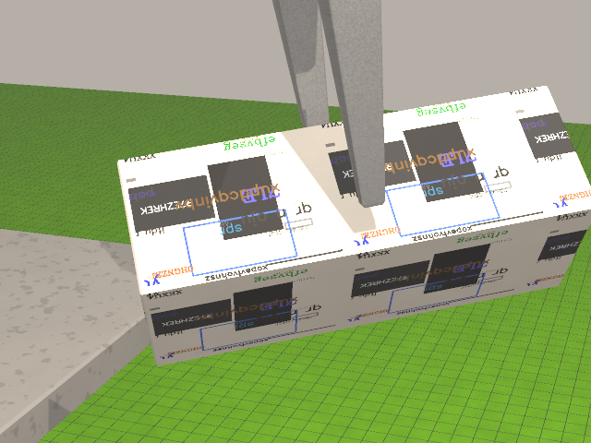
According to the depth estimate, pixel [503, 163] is 0.49 m from the camera.
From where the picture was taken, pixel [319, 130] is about 0.50 m away.
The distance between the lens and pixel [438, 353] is 2.58 m.
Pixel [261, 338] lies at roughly 0.52 m from the camera.
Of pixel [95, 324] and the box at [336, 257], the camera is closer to the box at [336, 257].
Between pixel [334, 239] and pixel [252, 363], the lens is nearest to pixel [334, 239].
